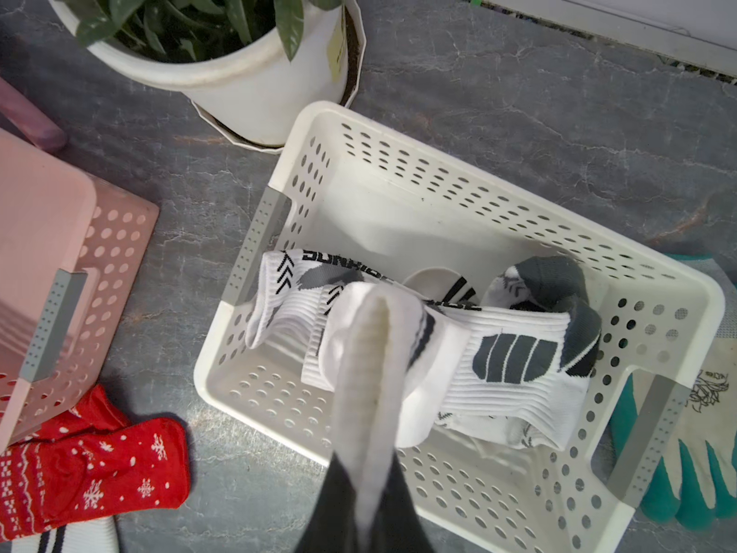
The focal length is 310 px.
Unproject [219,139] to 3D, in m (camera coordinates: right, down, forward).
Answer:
(-0.141, -0.121, 0.285)

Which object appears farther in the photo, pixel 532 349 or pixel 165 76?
pixel 532 349

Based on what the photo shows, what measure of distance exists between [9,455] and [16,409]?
120mm

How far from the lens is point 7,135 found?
10.42 inches

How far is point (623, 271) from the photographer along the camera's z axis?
0.239m

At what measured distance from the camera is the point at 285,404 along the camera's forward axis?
0.792 ft

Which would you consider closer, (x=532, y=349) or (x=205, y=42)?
(x=205, y=42)

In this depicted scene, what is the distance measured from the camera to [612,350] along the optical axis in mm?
253

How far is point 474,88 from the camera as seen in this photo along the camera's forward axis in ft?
0.918

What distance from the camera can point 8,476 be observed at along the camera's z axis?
10.84 inches

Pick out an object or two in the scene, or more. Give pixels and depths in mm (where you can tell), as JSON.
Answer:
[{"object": "white basket", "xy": [512, 189], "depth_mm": 200}, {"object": "white sock", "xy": [372, 363]}]

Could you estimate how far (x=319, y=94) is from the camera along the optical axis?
22.5 centimetres

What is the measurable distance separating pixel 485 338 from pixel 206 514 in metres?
0.304

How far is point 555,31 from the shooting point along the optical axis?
0.907ft

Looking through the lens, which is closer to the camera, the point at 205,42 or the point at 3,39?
the point at 205,42

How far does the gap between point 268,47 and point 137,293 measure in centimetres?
25.9

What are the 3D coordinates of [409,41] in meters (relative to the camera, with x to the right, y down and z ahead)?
(0.037, -0.200, 0.280)

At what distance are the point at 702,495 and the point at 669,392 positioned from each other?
135mm
